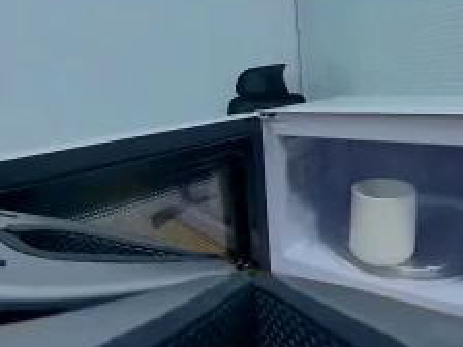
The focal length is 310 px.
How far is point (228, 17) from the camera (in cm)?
190.9
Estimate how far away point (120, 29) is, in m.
1.67
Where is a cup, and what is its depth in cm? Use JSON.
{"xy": [383, 222], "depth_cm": 36.3}
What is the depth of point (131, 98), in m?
1.72
